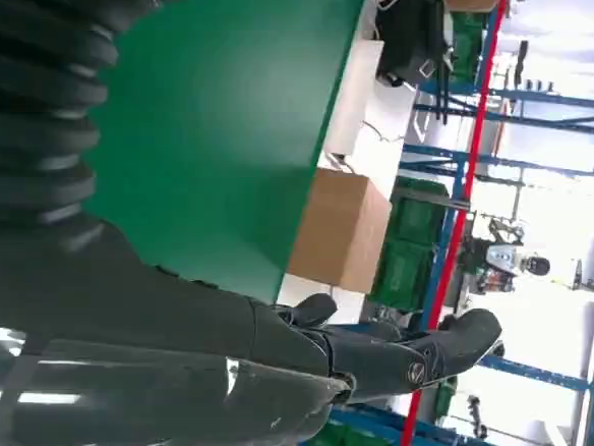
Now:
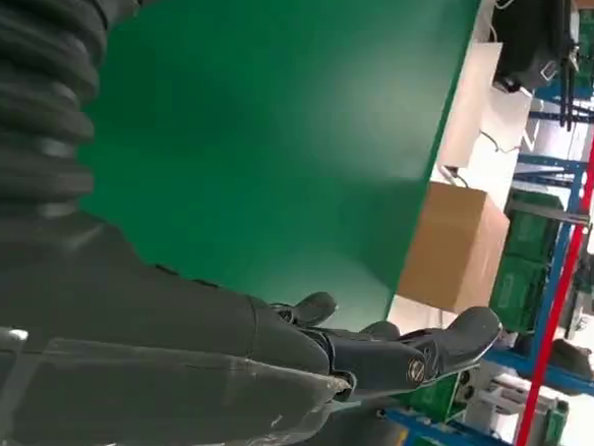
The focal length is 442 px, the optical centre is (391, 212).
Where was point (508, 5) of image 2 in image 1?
[389, 7]
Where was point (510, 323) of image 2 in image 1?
[402, 304]
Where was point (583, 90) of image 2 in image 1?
[466, 86]
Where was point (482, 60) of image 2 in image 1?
[365, 56]
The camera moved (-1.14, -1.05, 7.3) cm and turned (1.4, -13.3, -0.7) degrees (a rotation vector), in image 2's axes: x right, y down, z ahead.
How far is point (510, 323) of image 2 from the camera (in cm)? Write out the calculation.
Match in image 1: (402, 304)
Lens distortion: small
Corrected for the turn = (402, 304) rotated by (-1.4, 13.3, 0.7) degrees = (506, 319)
Disparity in x = 506 − 510 = -4 px, too small to triangulate
Depth by eye ≈ 241.1 cm
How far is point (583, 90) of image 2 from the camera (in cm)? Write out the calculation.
Match in image 1: (466, 86)
Lens distortion: small
Corrected for the turn = (466, 86) rotated by (-1.4, 13.3, 0.7) degrees = (579, 91)
Disparity in x = 579 − 583 = -4 px, too small to triangulate
Depth by eye ≈ 270.3 cm
